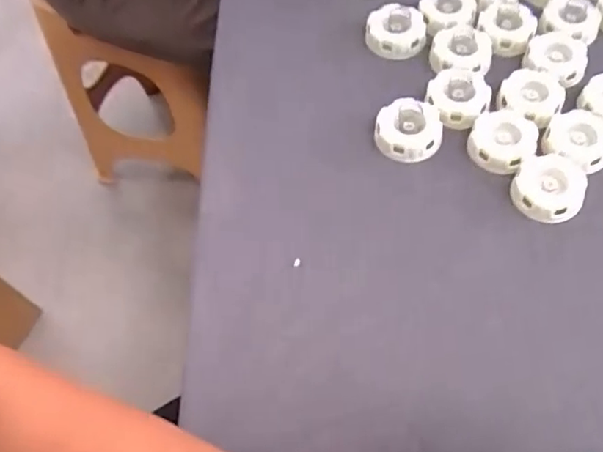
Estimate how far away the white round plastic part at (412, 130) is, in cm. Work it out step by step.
Opposite edges: (373, 130), (443, 130)
Physical size ≈ 6.5 cm
Apparent size = 443 - 373 = 70 px
Focal length ≈ 580 px
Distance from the camera = focal length * physical size / apparent size = 580 * 6.5 / 70 = 53.9 cm
